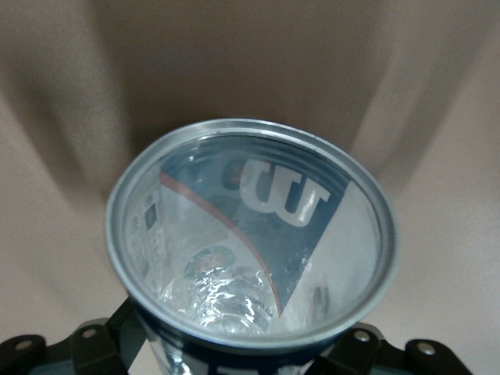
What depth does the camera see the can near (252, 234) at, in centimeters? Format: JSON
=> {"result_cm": 15.2}
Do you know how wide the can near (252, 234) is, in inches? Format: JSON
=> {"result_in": 3.4}
